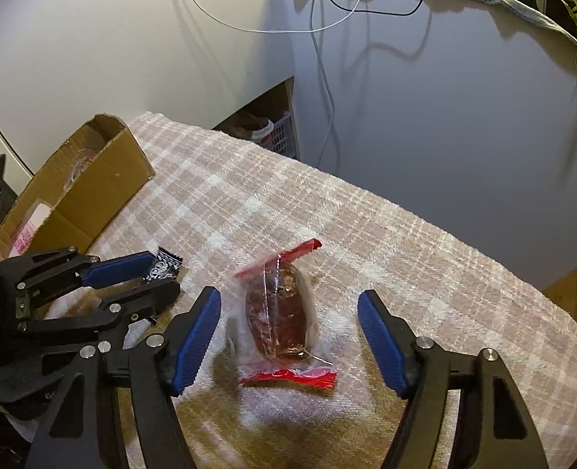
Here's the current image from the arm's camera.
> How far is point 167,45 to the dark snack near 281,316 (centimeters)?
45.6cm
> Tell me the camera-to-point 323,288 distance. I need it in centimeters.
14.3cm
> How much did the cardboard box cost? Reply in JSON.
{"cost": null, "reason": "can't tell from the photo"}
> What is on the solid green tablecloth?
The cloth is checked beige and white, not solid green; a wrapped brown item is on it.
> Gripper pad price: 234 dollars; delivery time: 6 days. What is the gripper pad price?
The gripper pad price is 234 dollars.
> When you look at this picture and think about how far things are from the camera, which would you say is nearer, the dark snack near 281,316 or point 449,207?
The dark snack near 281,316
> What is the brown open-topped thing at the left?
A cardboard box.
